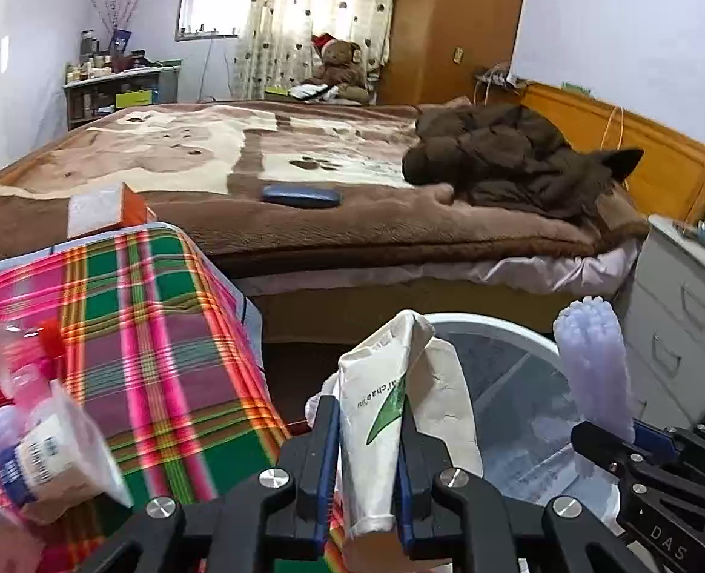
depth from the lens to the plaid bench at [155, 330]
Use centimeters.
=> 26.6 centimetres
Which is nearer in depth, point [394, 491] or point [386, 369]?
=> Point [394, 491]
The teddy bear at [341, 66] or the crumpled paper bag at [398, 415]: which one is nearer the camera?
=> The crumpled paper bag
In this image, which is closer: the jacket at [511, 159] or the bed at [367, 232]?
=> The bed
